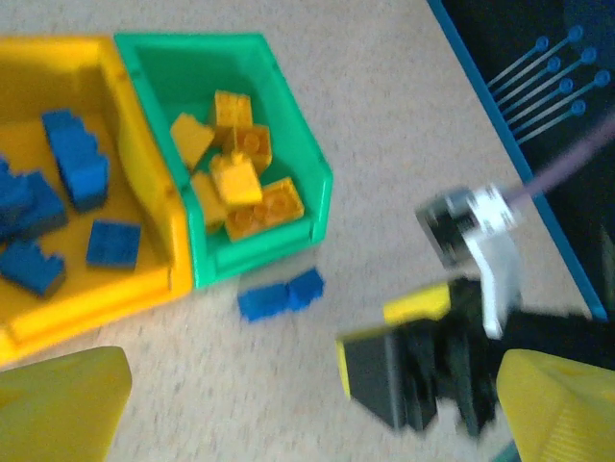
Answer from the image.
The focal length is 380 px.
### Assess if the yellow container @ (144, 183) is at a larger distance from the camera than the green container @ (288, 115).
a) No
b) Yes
a

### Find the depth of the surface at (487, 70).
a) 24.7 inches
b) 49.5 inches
a

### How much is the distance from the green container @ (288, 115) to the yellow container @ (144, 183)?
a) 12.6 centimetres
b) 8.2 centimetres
a

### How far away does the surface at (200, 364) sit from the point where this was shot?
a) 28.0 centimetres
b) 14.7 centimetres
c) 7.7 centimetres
a

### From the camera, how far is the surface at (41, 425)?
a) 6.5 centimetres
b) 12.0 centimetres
a

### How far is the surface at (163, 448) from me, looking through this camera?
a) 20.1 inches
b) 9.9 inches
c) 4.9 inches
b

